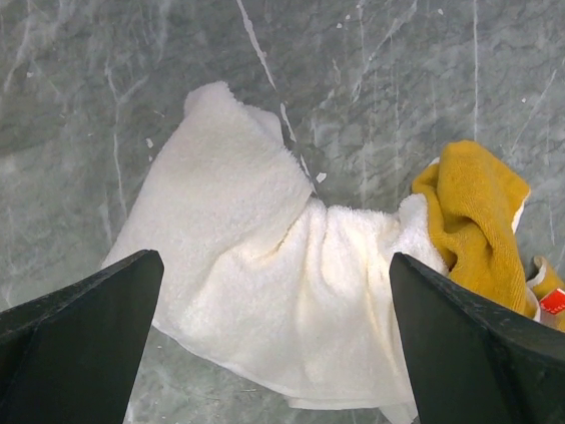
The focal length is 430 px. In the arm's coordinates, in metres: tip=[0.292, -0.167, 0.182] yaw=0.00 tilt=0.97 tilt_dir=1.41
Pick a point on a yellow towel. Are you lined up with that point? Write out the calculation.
Yellow towel: pixel (474, 191)
Where the gripper would land, going straight down: (234, 247)
Offset right in the picture ≈ 0.159 m
Offset up in the picture ≈ 0.039 m
Picture right, in the arm's axes = (cos(yaw), sin(yaw)) = (cos(0.00), sin(0.00)) = (1.000, 0.000)
Picture up, in the arm's axes = (-sin(yaw), cos(yaw)) = (0.000, 1.000)
Move = offset right × picture right + offset up × picture up = 0.159 × (1.000, 0.000) + 0.039 × (0.000, 1.000) = (0.159, 0.039) m
New position = tip + move = (0.292, -0.167) + (0.159, 0.039) = (0.451, -0.128) m
Length of the move = √(0.159² + 0.039²) = 0.164 m
Lined up (within 0.02 m)? 0.164 ≥ 0.02, so no
